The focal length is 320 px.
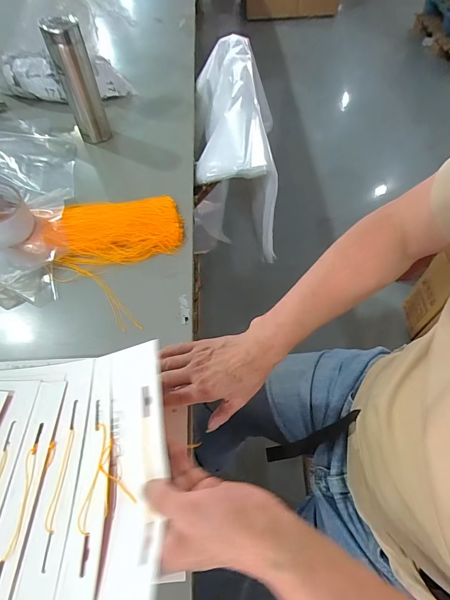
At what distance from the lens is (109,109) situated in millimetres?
774

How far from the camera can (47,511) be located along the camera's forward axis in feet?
0.935

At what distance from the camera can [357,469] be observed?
371 millimetres

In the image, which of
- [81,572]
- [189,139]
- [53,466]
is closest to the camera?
[81,572]

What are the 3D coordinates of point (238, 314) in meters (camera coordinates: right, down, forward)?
(0.088, 0.102, 2.054)

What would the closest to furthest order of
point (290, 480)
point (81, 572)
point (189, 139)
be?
point (81, 572), point (189, 139), point (290, 480)

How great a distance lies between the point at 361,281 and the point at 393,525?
25.8 centimetres

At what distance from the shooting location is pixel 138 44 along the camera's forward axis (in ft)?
3.209

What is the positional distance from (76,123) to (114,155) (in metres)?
0.113

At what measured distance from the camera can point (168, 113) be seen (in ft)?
2.614

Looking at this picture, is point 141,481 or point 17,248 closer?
point 141,481

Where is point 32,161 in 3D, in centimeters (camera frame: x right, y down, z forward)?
(-38.0, -26.9, 68.2)

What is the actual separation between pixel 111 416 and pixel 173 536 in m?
0.127

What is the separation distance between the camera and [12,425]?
1.098 ft

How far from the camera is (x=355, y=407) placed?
0.419 metres

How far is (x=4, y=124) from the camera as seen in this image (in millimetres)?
754

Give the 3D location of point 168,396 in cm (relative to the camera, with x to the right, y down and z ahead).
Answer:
(-6.3, 11.1, 35.6)

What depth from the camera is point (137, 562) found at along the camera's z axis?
0.237 m

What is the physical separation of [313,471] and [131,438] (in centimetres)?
28.1

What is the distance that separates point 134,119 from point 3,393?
65.8 cm

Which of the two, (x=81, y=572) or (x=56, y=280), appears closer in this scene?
(x=81, y=572)

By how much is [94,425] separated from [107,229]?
339 millimetres

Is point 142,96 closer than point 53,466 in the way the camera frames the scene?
No
